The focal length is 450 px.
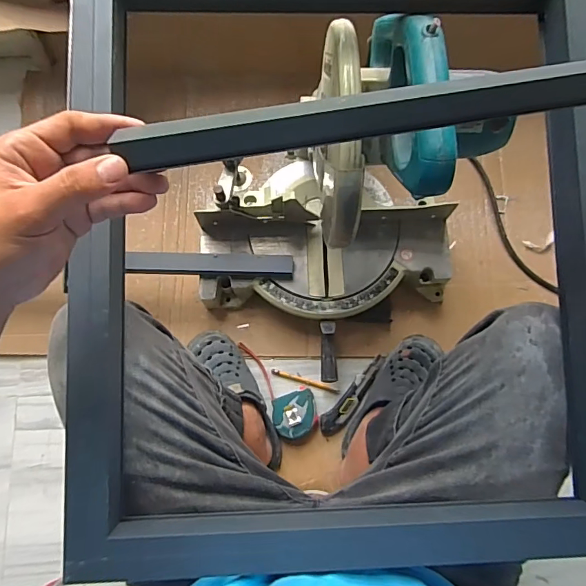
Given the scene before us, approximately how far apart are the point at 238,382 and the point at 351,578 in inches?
17.16

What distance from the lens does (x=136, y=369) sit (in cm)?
43.5

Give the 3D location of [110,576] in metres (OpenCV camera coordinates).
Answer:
(-0.149, 0.231, 0.369)

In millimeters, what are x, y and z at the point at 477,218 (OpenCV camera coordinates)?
(373, -150, 915)

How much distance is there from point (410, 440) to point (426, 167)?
292 millimetres

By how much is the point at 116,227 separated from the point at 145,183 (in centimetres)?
11.5

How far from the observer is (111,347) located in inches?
14.97

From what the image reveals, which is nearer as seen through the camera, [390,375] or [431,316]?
[390,375]

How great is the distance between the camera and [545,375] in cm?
43.4

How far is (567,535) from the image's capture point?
41.0 cm

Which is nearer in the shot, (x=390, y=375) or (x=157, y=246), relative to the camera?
(x=390, y=375)

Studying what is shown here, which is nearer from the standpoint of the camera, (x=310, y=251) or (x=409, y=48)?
(x=409, y=48)

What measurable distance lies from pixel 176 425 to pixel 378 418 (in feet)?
1.19

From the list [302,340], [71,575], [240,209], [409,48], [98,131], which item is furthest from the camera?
[302,340]

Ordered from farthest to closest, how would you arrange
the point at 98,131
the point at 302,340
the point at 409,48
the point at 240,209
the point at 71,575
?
the point at 302,340 > the point at 240,209 > the point at 409,48 > the point at 71,575 > the point at 98,131

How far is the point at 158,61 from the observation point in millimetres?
941

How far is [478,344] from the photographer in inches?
19.14

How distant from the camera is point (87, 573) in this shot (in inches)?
14.33

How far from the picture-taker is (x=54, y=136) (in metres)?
0.27

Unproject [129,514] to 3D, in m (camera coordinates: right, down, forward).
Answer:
(-0.152, 0.205, 0.419)

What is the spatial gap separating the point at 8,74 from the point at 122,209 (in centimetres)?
107.5

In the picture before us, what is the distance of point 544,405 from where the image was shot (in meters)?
0.43

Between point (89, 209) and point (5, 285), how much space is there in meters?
0.07
